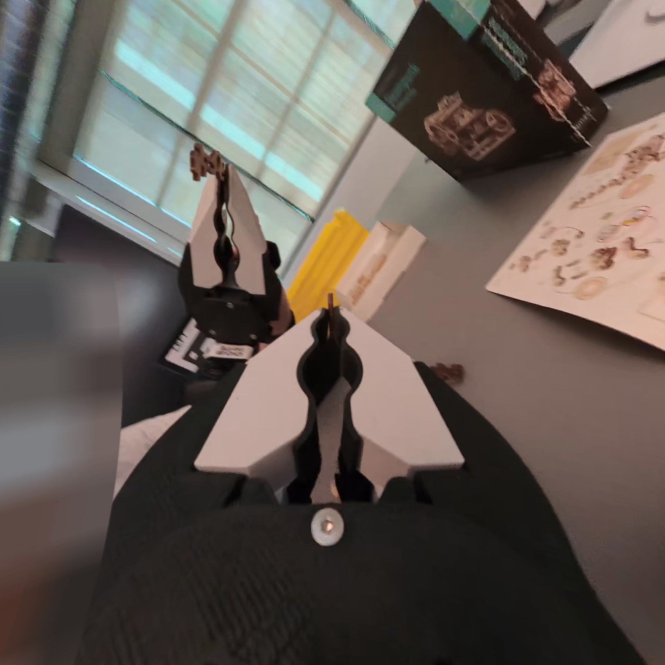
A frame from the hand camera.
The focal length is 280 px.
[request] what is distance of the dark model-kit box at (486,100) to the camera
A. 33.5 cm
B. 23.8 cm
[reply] B.
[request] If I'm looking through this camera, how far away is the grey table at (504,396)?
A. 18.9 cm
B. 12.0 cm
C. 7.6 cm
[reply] A.
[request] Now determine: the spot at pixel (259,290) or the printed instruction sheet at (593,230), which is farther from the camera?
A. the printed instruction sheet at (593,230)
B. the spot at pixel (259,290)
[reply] B.
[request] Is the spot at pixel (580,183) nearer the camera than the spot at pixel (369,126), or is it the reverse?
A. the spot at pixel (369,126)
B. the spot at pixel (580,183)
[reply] B.
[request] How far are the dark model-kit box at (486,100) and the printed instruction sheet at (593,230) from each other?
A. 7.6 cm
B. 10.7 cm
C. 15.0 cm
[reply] C.
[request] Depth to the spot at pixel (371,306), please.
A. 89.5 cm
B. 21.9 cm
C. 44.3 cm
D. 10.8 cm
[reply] C.
